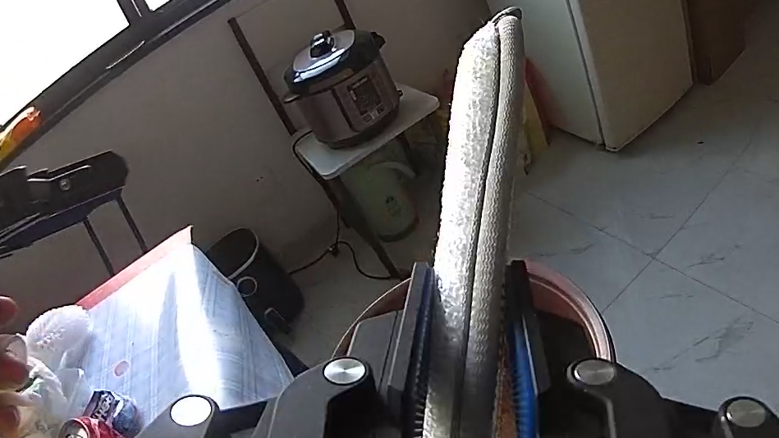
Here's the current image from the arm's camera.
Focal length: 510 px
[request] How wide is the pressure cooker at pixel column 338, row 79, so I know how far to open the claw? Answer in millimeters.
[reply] Just about 287 millimeters.
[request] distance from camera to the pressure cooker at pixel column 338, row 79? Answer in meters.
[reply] The camera is 1.247 meters from the pressure cooker at pixel column 338, row 79.
